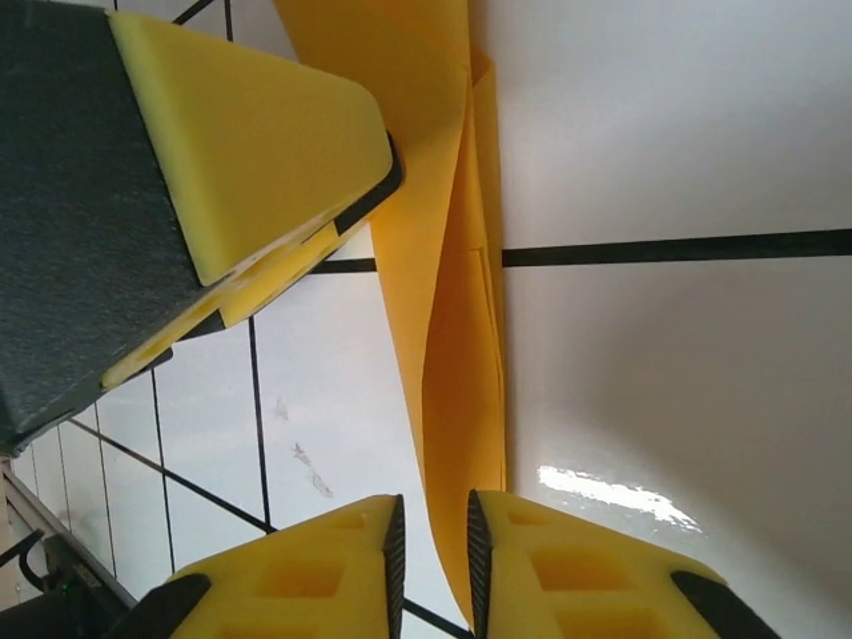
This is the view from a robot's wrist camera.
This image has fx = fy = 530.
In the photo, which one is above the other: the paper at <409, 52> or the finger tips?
In the photo, the paper at <409, 52> is above the finger tips.
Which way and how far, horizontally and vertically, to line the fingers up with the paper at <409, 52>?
Jog 0.6cm to the left and 7.5cm up.
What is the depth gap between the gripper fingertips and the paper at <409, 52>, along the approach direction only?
7.2cm in the pointing direction.
